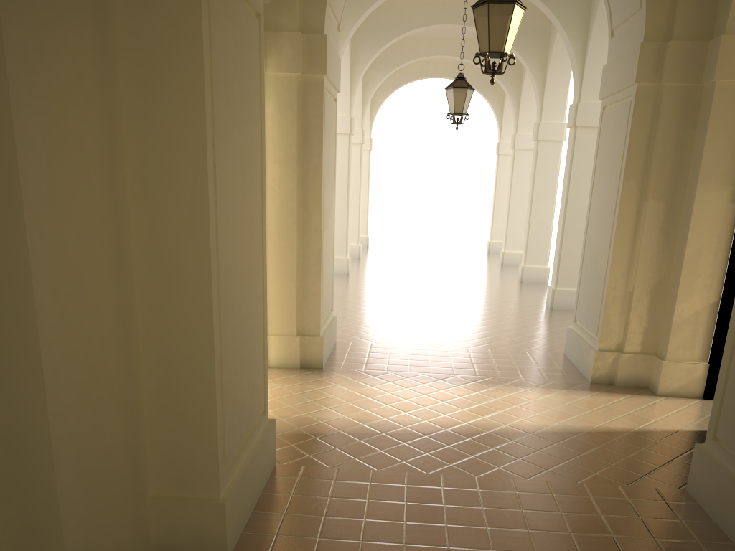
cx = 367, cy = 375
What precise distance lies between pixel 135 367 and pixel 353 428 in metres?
2.99

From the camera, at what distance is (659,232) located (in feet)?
24.7

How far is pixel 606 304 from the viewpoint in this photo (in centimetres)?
791

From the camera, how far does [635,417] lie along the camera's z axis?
275 inches

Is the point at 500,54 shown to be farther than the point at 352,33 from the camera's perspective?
No

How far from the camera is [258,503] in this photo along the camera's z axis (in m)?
4.82

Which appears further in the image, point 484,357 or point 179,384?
point 484,357

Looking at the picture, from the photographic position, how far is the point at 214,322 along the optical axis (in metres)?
3.69

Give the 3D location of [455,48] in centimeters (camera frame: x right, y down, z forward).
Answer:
(263, -978, 1877)

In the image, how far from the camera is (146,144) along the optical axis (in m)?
3.40

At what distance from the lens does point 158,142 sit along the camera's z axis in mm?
3395

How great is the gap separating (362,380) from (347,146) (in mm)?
10147

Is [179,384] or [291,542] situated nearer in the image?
[179,384]

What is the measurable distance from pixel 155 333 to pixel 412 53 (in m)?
18.1

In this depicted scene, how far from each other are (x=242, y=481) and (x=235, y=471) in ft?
0.28

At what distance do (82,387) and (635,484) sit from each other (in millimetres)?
4415

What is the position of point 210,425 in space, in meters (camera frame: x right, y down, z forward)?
(-0.96, 0.30, 3.86)

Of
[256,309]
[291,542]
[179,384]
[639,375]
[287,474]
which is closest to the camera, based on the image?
[179,384]

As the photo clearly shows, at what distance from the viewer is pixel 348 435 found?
20.3 ft

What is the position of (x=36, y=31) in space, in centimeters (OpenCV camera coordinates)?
(-135, -141, 257)

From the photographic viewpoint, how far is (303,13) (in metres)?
7.20

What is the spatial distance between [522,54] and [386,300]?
7.31 metres

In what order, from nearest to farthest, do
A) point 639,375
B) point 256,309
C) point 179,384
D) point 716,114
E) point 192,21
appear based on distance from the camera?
point 192,21
point 179,384
point 256,309
point 716,114
point 639,375
